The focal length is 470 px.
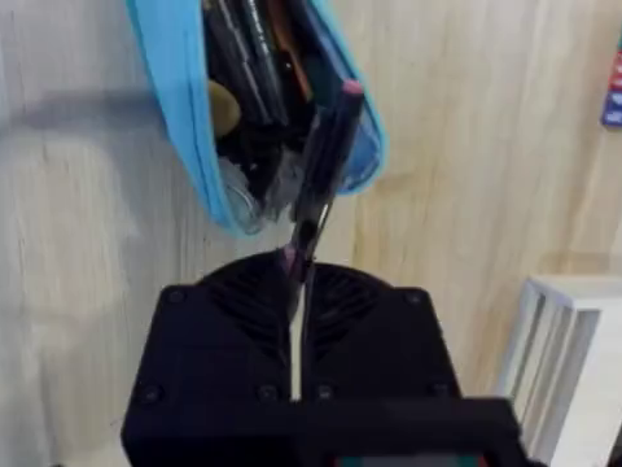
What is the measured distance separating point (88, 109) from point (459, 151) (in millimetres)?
271

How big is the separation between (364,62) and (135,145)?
6.55 inches

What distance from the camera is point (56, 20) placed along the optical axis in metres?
0.263

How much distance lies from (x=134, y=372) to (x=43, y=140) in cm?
17.3

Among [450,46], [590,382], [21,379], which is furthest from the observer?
[590,382]

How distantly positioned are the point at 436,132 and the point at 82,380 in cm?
31.8

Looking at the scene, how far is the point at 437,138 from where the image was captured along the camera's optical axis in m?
0.371

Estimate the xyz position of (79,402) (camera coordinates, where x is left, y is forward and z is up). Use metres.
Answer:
(0.166, 0.336, -0.122)

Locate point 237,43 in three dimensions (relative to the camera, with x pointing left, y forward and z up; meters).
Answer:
(0.042, 0.269, 0.109)

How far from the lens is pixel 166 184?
1.021ft

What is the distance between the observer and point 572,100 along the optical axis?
40.4 cm

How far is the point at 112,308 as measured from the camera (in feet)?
1.062

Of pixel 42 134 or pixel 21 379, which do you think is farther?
pixel 21 379

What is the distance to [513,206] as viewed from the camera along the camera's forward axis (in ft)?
1.366

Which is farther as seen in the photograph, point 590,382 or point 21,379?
point 590,382

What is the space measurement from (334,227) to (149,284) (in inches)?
5.56

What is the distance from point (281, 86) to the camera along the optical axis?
0.284 metres

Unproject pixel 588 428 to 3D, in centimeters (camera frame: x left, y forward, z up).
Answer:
(-26.0, 45.8, -18.3)

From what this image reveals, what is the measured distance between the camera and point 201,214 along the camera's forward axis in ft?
1.066

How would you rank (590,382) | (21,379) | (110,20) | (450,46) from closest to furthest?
(110,20) < (21,379) < (450,46) < (590,382)

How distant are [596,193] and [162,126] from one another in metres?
0.387

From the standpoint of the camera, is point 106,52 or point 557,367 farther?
point 557,367

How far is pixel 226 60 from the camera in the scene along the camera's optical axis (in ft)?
0.882
